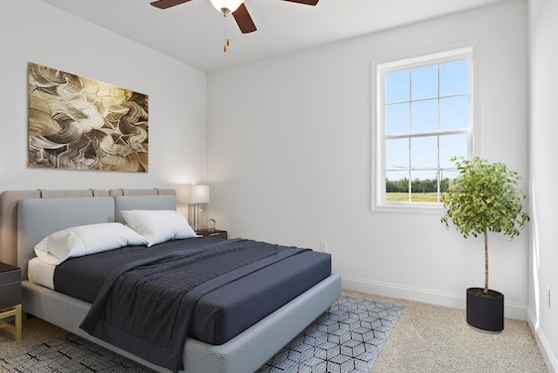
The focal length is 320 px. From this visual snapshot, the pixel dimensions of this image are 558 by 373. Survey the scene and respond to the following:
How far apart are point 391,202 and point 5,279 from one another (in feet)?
11.6

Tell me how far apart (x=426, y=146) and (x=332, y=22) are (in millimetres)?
1638

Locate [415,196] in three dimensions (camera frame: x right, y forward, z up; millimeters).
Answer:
(1492, 3511, -115)

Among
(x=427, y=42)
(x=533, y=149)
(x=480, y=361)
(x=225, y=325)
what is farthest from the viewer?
(x=427, y=42)

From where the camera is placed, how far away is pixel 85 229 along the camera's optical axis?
2.85 meters

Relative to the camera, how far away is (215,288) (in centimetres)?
196

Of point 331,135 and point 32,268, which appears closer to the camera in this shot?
point 32,268

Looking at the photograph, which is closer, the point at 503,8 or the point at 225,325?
the point at 225,325

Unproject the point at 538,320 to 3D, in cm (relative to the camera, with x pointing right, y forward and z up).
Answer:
(201, 246, -104)

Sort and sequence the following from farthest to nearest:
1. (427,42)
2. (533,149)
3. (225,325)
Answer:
(427,42) → (533,149) → (225,325)

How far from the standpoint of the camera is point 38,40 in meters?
3.08

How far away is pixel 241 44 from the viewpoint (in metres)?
3.94

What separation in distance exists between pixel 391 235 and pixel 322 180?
3.35 feet

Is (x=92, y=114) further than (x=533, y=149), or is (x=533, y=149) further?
(x=92, y=114)

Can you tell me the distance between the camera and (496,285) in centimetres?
301

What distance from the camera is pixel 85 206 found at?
3.23 m

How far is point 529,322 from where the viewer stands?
8.98 feet

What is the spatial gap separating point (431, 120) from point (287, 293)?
7.99ft

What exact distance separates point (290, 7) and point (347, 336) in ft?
9.83

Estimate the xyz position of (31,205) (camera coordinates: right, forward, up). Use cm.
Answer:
(-214, 284, -17)

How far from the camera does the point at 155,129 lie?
4.19 meters

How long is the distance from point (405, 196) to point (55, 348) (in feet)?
11.3

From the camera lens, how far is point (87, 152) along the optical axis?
3475 millimetres
